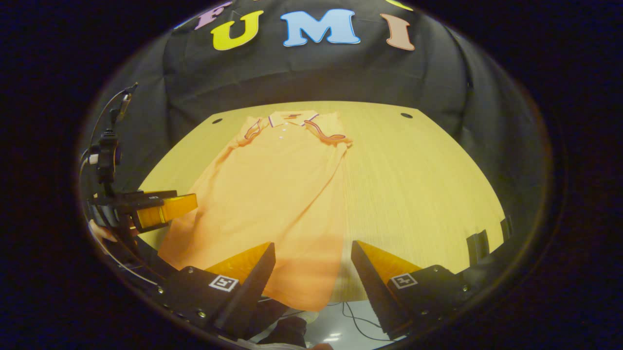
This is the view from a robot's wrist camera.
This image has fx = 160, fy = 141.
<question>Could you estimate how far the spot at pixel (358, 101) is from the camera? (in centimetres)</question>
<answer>About 60.7 centimetres.</answer>
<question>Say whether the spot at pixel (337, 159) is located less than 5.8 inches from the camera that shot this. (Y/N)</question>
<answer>N.</answer>
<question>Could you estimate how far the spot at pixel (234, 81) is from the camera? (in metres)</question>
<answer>About 0.557 metres.</answer>
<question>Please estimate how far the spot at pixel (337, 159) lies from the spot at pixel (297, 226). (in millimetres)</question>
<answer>About 173 millimetres.</answer>
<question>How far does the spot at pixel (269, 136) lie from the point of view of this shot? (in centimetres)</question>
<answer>About 39.3 centimetres.</answer>
